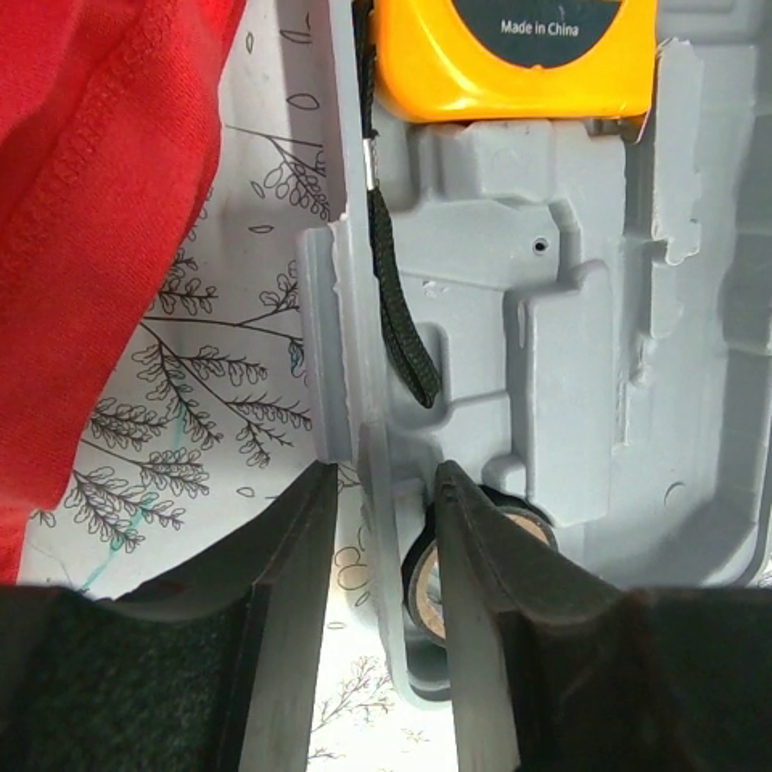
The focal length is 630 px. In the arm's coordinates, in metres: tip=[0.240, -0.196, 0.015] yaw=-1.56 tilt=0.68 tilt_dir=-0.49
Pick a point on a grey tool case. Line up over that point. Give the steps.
Grey tool case: at (653, 317)
Going straight down, the gripper lands at: (382, 472)
Gap right in the image ≈ 0.070 m
Gap up in the image ≈ 0.034 m
Image right, in the arm's axes = (cos(yaw), sin(yaw)) = (cos(-1.56), sin(-1.56)) = (0.011, -1.000)
Image up, in the arm's axes = (-sin(yaw), cos(yaw)) = (1.000, 0.011)
Move = gap right · image right + gap up · image up = 0.070 · (0.011, -1.000) + 0.034 · (1.000, 0.011) = (0.035, -0.070) m
New position = tip + move = (0.240, -0.196) + (0.035, -0.070) = (0.275, -0.266) m
Distance to move = √(0.035² + (-0.070)²) = 0.078 m
Already lined up (within 0.02 m)? 0.078 ≥ 0.02, so no
